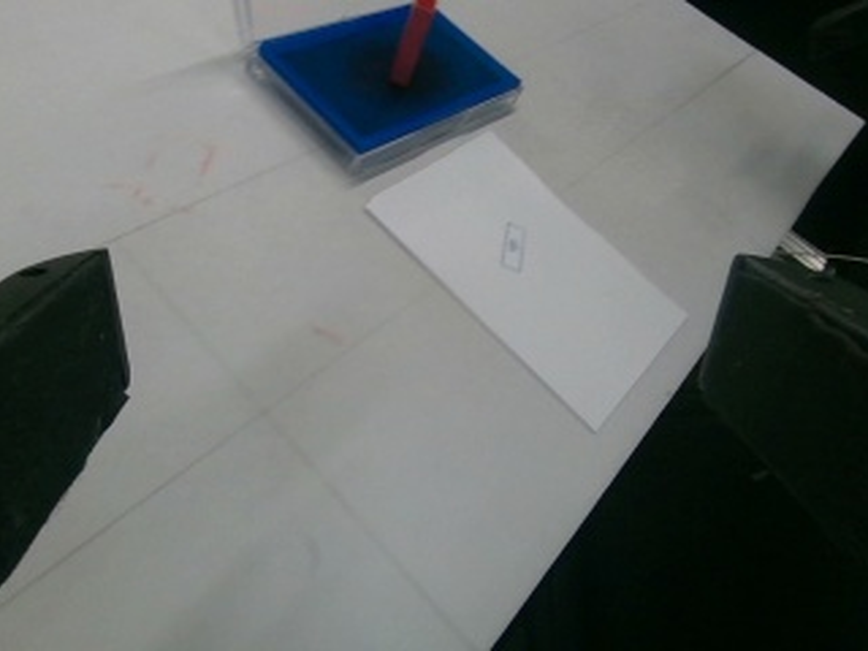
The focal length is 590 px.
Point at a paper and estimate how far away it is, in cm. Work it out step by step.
Pixel: (541, 278)
Opposite edges: (425, 172), (642, 373)
Span in pixels = sqrt((642 - 425)^2 + (373 - 172)^2) = 296 px
Actual span: about 14.2 cm
Distance = focal length * actual span / span in pixels = 590 * 14.2 / 296 = 28.3 cm
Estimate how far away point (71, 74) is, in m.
0.271
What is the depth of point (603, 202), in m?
0.331
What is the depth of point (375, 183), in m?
0.287
